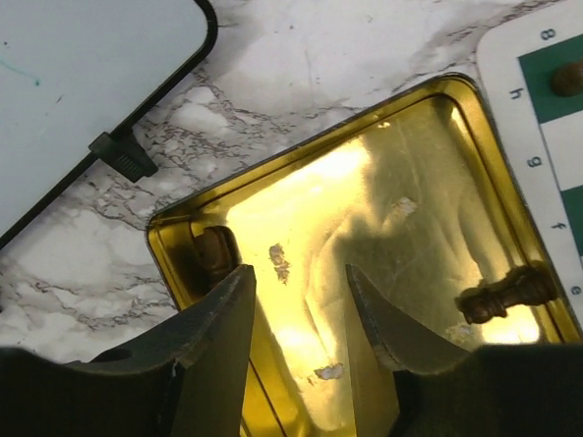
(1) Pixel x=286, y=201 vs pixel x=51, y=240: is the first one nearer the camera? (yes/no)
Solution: yes
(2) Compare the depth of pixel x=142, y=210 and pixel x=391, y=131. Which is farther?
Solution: pixel x=142, y=210
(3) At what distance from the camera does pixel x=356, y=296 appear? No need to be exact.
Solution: 0.11 m
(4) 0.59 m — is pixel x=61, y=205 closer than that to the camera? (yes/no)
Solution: yes
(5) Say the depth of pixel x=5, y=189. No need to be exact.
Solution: 0.24 m
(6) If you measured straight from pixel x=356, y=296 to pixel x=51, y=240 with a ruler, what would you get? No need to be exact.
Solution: 0.25 m
